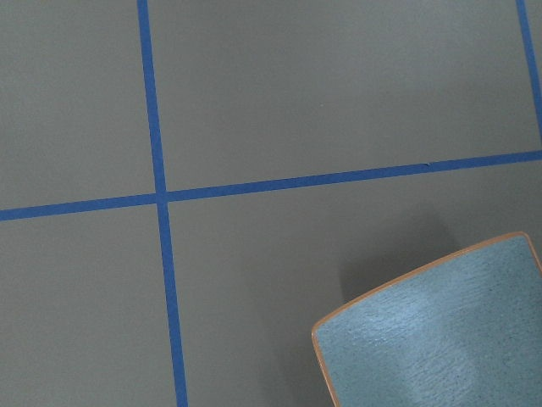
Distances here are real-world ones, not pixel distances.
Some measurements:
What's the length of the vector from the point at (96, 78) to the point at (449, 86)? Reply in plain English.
The Euclidean distance from the point at (96, 78) to the point at (449, 86) measures 14.1 inches.
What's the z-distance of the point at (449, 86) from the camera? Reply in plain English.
From the lens, the point at (449, 86) is about 16.2 inches away.
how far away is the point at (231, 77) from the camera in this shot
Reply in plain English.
From where the picture was taken, the point at (231, 77) is about 15.5 inches away.
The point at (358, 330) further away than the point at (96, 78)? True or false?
false
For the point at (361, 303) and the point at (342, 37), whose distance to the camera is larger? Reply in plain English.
Checking the point at (361, 303) against the point at (342, 37), the farther from the camera turns out to be the point at (342, 37).
